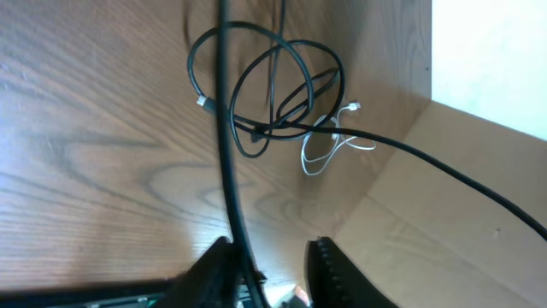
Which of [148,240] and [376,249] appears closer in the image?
[148,240]

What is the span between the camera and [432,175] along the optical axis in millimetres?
894

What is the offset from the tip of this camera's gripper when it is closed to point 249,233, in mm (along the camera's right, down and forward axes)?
(-50, 122, 455)

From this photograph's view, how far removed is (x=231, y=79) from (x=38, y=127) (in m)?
0.189

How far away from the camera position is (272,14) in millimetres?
326

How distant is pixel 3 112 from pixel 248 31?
23.0cm

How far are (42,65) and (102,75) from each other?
4.1 centimetres

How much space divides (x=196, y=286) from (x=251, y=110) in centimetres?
33.4

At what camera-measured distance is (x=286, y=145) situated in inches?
19.07

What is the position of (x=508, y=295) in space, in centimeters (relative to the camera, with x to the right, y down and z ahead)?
(60.8, 37.0, 71.9)

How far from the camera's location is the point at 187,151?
13.43 inches

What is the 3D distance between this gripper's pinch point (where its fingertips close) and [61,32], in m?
0.227

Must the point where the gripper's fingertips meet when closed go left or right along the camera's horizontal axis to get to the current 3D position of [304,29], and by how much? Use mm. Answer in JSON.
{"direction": "right", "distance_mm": 40}

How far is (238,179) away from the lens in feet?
1.438

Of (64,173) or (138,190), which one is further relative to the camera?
(138,190)

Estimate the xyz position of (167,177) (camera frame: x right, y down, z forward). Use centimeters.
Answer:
(-13.3, 2.9, 33.9)

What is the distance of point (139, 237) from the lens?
0.356 m

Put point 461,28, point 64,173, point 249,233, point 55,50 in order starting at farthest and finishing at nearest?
point 461,28, point 249,233, point 64,173, point 55,50

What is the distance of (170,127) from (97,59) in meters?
0.098

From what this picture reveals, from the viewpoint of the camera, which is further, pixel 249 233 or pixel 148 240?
pixel 249 233

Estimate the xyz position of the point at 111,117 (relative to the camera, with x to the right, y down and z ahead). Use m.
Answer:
(-0.153, -0.034, 0.258)

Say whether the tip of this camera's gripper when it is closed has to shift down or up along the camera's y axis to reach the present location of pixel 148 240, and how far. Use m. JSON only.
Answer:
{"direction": "down", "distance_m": 0.082}

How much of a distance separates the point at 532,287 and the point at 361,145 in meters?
0.560

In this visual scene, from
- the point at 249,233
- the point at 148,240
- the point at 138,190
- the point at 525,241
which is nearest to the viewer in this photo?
the point at 138,190

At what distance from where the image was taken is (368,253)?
2.986 feet

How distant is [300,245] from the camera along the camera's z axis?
2.591 ft

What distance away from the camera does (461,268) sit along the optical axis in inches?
30.77
